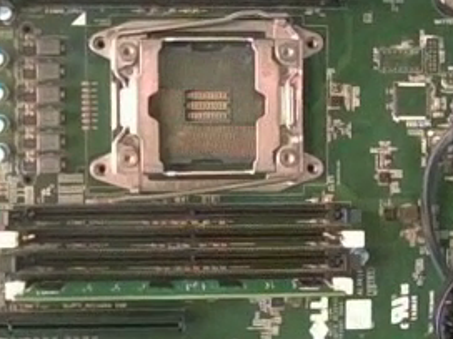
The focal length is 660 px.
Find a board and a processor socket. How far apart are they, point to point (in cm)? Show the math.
Board: pixel (402, 67), depth ≈ 30.0 cm
Processor socket: pixel (207, 92), depth ≈ 29.4 cm
Gap in the image plane ≈ 9.0 cm
Depth gap = 30.0 − 29.4 = 0.6 cm
Straight-line distance = √(gap in the image plane² + depth gap²) = √(9.0² + 0.6²) = 9.0 cm
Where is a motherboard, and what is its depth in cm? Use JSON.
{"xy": [159, 118], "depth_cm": 29.3}
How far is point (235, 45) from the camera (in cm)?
29.4
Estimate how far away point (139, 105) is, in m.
0.288
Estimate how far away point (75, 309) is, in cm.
29.5
